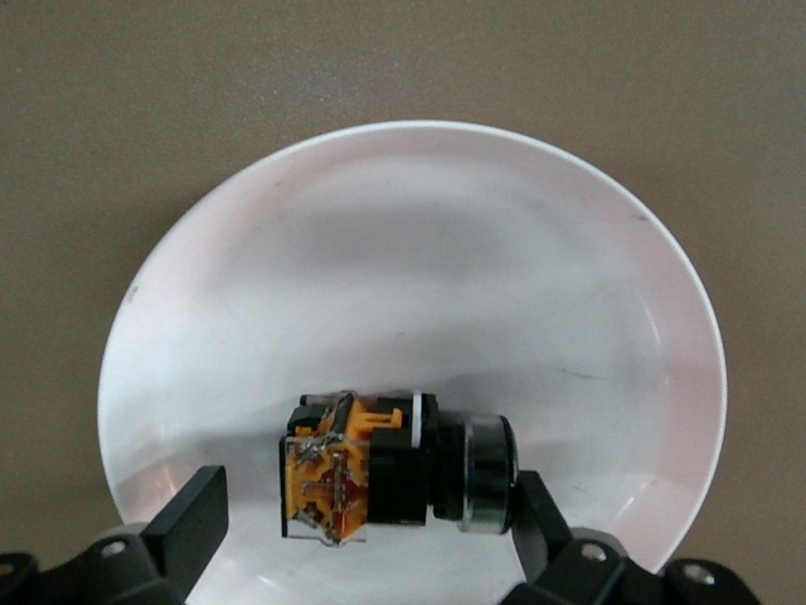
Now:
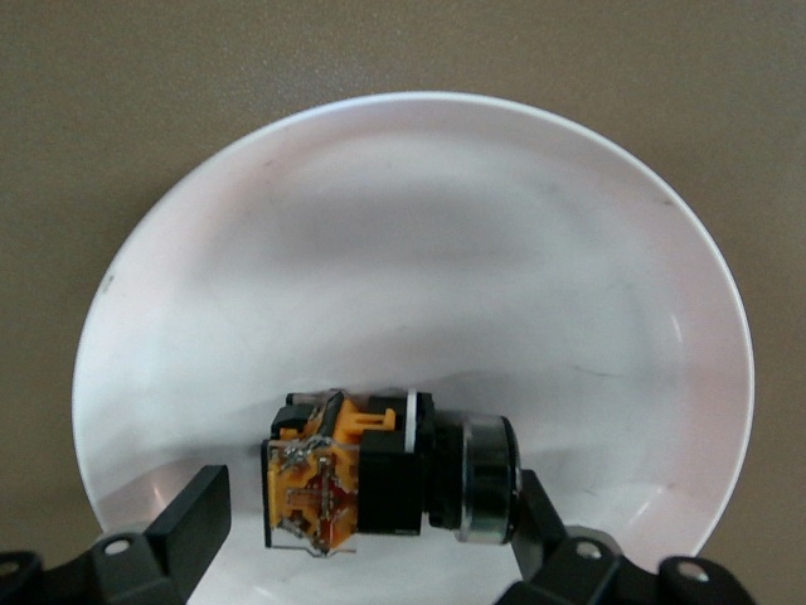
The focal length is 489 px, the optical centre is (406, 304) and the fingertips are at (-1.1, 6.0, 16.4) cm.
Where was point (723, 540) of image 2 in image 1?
[706, 533]
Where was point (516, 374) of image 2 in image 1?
[510, 376]
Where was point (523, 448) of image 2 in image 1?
[520, 444]
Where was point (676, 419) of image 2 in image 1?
[658, 418]
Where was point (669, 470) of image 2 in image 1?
[652, 467]
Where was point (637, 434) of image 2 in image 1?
[622, 432]
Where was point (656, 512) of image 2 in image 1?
[641, 506]
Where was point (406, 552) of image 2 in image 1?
[411, 542]
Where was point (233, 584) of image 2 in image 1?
[242, 576]
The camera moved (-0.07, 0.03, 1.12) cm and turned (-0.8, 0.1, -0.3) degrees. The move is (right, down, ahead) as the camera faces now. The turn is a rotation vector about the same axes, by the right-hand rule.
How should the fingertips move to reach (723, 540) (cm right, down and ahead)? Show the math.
Match in image 1: (706, 533)
Lens distortion: small
Corrected for the turn = (706, 533) rotated by (0.8, -0.1, 0.3) degrees = (702, 526)
Disparity in x = 702 − 723 = -21 px
Pixels from centre = 702 − 406 = 296 px
Depth = (focal length × move right − pixels from centre × move ahead) / disparity = (489 × (-0.07) − 296 × 1.12) / (-21) = (-34.23 − 331.52) / (-21) = -365.75 / (-21) = 17.4 cm
Right of the camera ≈ 11.4 cm
Down from the camera ≈ 8.5 cm
From the fingertips = (right, down, depth) − fingertips = (11.4, 8.5, 17.4) − (-1.1, 6.0, 16.4) = (12.5, 2.5, 1.0) cm
Between the fingers? no
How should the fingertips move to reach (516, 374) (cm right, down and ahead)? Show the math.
Match in image 1: (510, 376)
Lens distortion: small
Corrected for the turn = (510, 376) rotated by (0.8, -0.1, 0.3) degrees = (509, 370)
Disparity in x = 509 − 516 = -7 px, too small to triangulate
Depth ≈ 14.6 cm
Right of the camera = (x − centre x) × depth / focal length = (516 − 406) × 14.6 / 489 = 3.3 cm
Down from the camera = (y − centre y) × depth / focal length = (374 − 304) × 14.6 / 489 = 2.1 cm
From the fingertips = (right, down, depth) − fingertips = (3.3, 2.1, 14.6) − (-1.1, 6.0, 16.4) = (4.4, -3.9, -1.8) cm
Between the fingers? no
